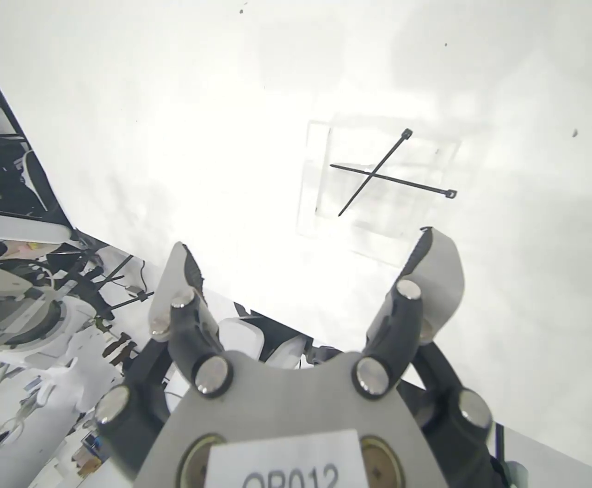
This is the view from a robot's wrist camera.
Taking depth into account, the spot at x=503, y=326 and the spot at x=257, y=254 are 10.3 inches apart.
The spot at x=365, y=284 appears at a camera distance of 9.0 inches.
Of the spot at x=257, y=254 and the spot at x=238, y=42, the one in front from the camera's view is the spot at x=238, y=42.
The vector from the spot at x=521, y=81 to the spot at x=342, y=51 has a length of 4.4 inches.
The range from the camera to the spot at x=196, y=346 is 2.4 inches.
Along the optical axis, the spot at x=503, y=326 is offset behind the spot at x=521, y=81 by 2.5 inches.
